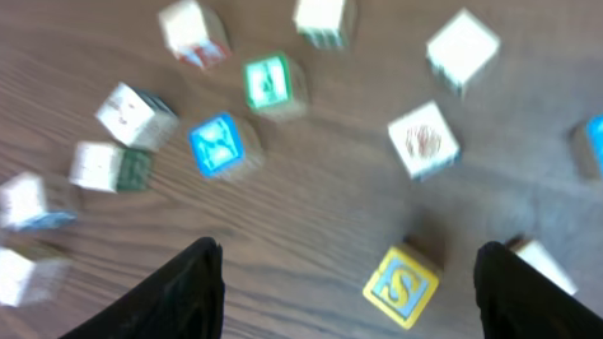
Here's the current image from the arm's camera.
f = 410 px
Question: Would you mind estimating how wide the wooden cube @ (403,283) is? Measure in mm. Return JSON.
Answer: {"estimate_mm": 30}

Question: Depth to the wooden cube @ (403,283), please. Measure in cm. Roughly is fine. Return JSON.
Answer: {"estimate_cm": 21}

